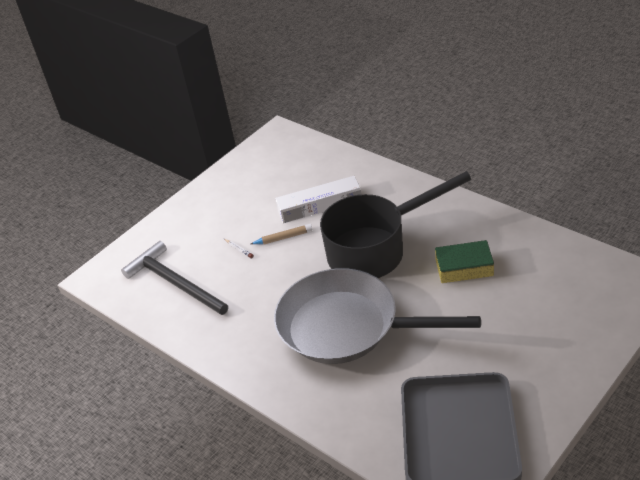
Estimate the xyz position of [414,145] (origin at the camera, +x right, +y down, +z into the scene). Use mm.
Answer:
(338, -338, 3356)

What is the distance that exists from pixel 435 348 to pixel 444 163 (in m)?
1.553

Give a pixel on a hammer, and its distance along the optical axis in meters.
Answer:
(172, 277), 2.001 meters

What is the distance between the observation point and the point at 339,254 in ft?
6.304

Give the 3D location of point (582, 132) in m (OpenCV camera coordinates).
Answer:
(0.919, -0.376, 3.287)

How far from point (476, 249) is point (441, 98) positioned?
172.3 cm

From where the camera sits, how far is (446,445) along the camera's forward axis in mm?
1627

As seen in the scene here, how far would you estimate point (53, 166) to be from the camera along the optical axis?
3.547 m

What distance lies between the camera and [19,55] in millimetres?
4218

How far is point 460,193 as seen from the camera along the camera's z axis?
83.44 inches

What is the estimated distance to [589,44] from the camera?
3691mm

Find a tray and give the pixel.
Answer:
(459, 428)

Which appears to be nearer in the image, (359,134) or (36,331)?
(36,331)

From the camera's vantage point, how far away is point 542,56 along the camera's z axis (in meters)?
3.671

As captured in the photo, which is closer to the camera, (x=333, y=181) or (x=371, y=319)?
(x=371, y=319)

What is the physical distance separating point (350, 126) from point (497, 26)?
2.832 feet

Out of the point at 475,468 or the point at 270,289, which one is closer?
the point at 475,468

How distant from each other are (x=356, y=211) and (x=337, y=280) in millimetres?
187

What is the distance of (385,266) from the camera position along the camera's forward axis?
1941 mm
